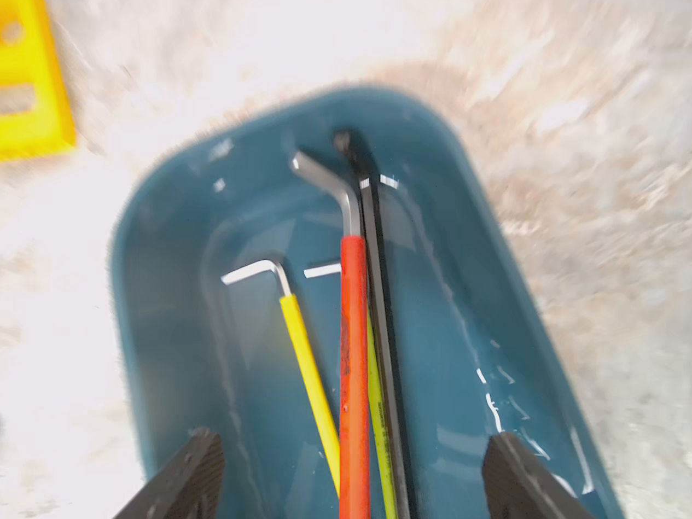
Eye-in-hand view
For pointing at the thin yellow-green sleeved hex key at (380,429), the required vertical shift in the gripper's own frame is down.
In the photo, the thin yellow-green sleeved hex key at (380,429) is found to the right of the gripper.
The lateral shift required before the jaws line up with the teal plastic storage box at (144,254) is 10 centimetres left.
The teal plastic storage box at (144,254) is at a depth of 17 centimetres.
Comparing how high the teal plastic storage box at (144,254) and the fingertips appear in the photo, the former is higher.
